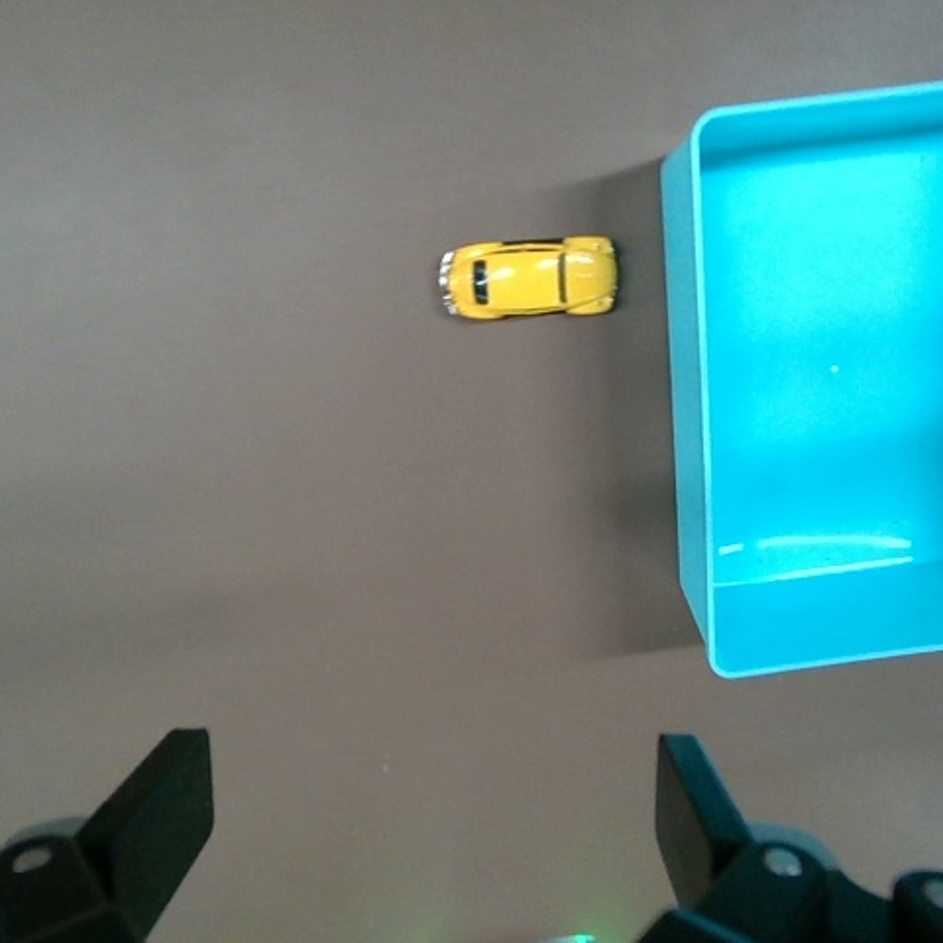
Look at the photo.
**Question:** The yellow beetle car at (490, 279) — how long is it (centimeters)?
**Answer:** I make the yellow beetle car at (490, 279) about 10.9 centimeters.

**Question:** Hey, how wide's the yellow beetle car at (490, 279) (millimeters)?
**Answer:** The yellow beetle car at (490, 279): about 43 millimeters.

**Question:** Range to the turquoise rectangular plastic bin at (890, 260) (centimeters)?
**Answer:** It's about 49.4 centimeters away.

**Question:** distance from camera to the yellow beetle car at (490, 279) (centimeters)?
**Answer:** About 45.7 centimeters.

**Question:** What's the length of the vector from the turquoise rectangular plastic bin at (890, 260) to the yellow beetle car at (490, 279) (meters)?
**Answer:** Looks like 0.266 meters.

